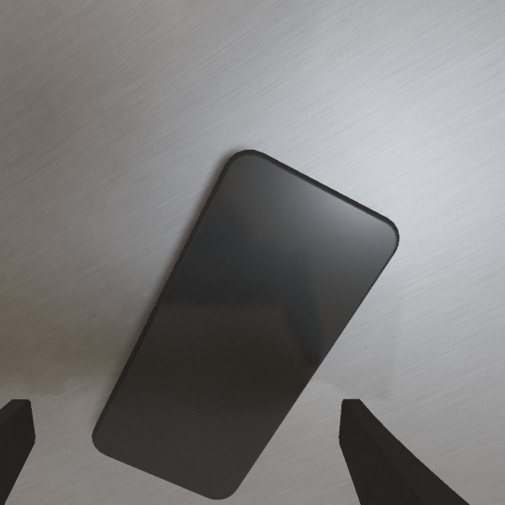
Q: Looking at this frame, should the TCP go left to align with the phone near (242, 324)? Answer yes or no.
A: no
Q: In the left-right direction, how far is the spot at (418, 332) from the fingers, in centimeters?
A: Close to 9.1 centimeters right.
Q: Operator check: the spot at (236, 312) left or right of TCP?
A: Right, I think.
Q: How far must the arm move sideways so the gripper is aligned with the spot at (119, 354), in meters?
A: It comes to 0.030 meters left.
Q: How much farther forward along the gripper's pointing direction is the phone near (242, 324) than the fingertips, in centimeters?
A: 2.2 centimeters in the pointing direction.
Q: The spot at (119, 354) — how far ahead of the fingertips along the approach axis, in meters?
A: 0.031 meters more.
